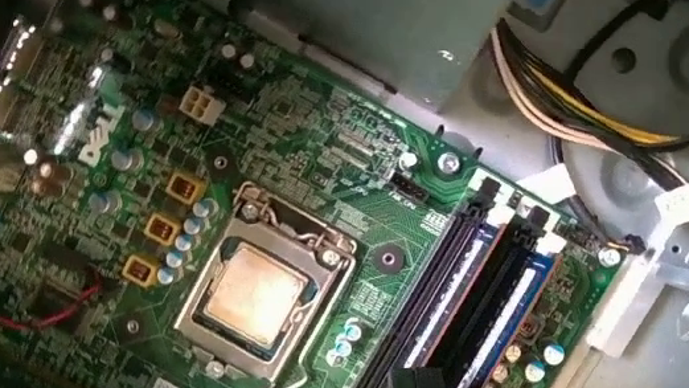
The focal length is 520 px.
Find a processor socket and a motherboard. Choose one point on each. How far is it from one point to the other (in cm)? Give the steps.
Processor socket: at (277, 272), depth ≈ 20.1 cm
Motherboard: at (228, 240), depth ≈ 20.1 cm
Offset in the image plane ≈ 2.3 cm
Depth offset = 20.1 − 20.1 = 0.0 cm
Distance = √(offset in the image plane² + depth offset²) = √(2.3² + 0.0²) = 2.3 cm
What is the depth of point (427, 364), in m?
0.191
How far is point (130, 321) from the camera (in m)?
0.209
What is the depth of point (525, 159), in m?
0.210
